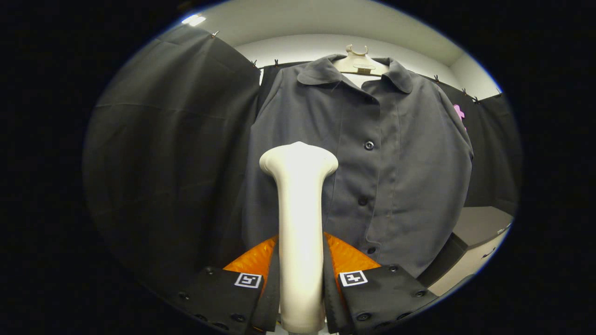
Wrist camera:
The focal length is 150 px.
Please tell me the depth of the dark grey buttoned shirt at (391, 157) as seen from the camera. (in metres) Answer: Approx. 0.206 metres
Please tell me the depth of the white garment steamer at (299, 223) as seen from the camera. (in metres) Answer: Approx. 0.115 metres
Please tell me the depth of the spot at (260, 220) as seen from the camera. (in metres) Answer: Approx. 0.227 metres
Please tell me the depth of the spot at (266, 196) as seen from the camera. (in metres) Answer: Approx. 0.228 metres
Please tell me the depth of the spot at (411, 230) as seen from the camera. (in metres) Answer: Approx. 0.185 metres
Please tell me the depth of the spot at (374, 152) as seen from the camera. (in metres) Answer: Approx. 0.211 metres
